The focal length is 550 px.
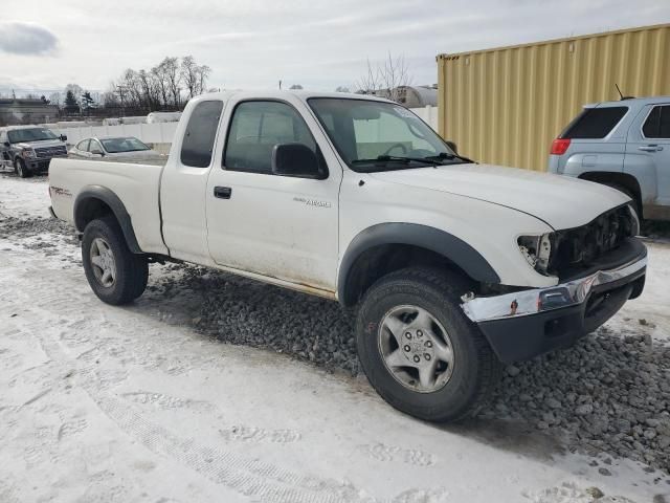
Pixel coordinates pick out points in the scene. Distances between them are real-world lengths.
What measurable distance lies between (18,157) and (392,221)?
66.1 ft

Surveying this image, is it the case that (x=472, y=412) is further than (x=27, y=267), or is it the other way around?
(x=27, y=267)

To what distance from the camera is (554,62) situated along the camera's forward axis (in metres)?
9.55

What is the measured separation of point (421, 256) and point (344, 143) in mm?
924

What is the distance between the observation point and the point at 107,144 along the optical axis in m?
14.9

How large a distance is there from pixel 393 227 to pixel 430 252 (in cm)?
29

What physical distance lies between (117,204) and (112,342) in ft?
4.15

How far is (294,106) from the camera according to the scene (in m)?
3.78

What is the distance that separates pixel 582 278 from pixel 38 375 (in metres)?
3.48

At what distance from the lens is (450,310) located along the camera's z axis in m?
2.89

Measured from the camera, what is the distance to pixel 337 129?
3713mm

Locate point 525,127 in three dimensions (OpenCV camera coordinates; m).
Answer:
(3.48, -2.27, 10.15)

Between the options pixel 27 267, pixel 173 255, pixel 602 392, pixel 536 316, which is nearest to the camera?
pixel 536 316

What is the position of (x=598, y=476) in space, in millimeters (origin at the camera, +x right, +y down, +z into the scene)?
(1268, 1082, 2670)

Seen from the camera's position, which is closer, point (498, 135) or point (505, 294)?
point (505, 294)

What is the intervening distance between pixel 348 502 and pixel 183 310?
123 inches

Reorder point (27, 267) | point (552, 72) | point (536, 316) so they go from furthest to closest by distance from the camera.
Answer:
point (552, 72) → point (27, 267) → point (536, 316)

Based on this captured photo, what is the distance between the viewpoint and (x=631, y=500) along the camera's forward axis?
2.50m

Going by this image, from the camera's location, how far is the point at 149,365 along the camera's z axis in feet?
12.9

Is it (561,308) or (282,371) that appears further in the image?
(282,371)

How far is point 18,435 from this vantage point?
3.05 m

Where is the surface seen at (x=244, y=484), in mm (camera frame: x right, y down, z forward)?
(-430, 1107, 2633)

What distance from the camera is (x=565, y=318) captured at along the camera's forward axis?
9.02 feet
